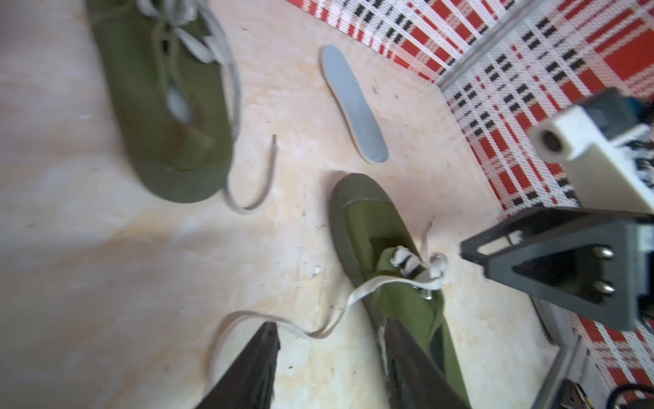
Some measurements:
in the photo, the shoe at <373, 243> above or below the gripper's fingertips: above
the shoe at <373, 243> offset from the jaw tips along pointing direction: 13 centimeters
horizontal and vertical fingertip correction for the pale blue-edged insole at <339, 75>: right: 2 centimeters, up: 9 centimeters
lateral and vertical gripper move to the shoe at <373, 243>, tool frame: right: 4 centimeters, down: 5 centimeters
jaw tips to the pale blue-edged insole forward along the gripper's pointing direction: 39 centimeters
